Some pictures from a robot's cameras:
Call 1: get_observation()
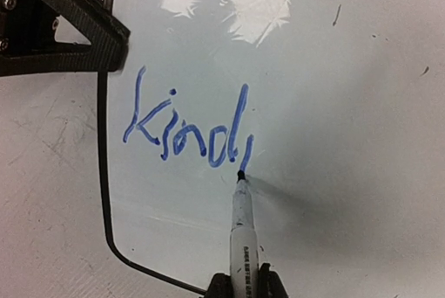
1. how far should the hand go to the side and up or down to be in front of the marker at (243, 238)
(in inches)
left 0.1 in / up 0.5 in
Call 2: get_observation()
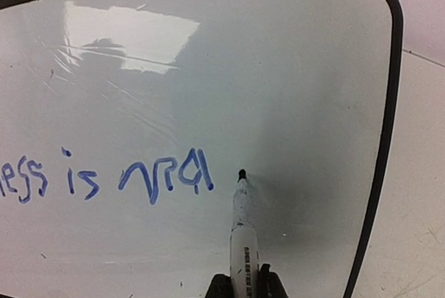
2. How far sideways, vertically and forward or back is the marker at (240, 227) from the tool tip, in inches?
left 0.1 in / up 0.5 in / forward 0.7 in
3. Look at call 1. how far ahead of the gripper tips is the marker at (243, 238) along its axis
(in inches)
0.5 in
